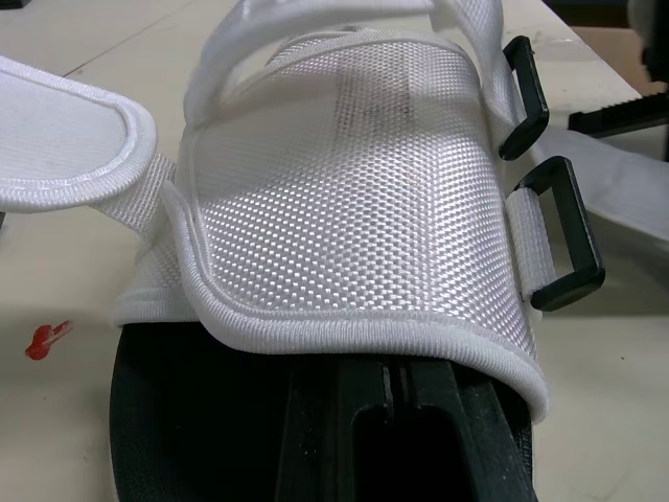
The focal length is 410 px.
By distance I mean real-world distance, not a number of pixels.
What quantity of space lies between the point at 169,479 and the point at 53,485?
25 millimetres

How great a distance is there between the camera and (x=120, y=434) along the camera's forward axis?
0.311ft

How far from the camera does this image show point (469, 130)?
0.099m

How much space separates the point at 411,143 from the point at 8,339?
126 millimetres

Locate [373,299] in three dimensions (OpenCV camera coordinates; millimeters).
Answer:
(6, 8, 67)

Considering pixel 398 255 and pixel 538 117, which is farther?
pixel 538 117

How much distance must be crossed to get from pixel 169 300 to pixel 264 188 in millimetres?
35

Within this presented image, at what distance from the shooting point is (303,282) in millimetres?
72

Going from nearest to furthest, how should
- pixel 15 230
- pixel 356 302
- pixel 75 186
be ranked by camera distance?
pixel 356 302
pixel 75 186
pixel 15 230

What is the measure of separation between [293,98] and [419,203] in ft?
0.144

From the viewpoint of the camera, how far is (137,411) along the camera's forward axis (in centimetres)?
9.7

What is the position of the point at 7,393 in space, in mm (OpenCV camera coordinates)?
(-87, 37, 106)

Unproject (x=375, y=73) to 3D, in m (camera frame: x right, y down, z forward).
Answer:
(0.009, -0.044, 0.100)

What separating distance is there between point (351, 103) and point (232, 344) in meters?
0.061

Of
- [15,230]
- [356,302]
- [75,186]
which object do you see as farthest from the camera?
[15,230]

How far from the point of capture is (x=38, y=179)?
0.085m

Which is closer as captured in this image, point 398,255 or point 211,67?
point 398,255

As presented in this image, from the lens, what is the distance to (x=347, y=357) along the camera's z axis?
0.208 ft

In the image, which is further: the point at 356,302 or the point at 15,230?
the point at 15,230

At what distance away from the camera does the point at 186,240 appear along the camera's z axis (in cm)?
8.7

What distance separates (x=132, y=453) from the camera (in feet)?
0.304

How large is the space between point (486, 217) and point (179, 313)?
0.235 ft

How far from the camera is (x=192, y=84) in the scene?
10.6 centimetres
